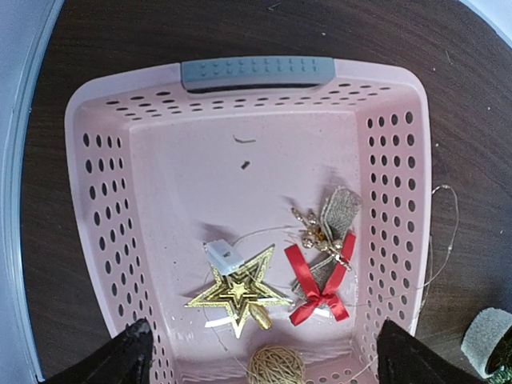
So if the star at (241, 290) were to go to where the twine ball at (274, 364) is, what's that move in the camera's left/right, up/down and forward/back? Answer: Right by 29 millimetres, down by 65 millimetres, back by 19 millimetres
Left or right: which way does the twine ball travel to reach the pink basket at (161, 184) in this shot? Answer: Left
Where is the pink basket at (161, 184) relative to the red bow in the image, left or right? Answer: Left
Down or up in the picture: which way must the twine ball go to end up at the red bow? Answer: Up
